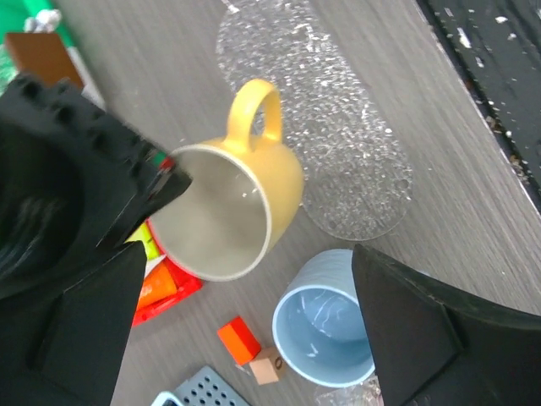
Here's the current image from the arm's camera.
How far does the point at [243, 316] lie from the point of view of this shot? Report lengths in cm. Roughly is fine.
About 47 centimeters
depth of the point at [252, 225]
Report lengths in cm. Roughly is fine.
About 25 centimeters
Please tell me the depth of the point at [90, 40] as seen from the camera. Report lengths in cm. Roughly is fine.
About 49 centimeters
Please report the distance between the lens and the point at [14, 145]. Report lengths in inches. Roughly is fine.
About 4 inches
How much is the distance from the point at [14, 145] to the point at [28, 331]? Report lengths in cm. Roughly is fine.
About 6 centimeters
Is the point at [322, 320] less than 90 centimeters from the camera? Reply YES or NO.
YES
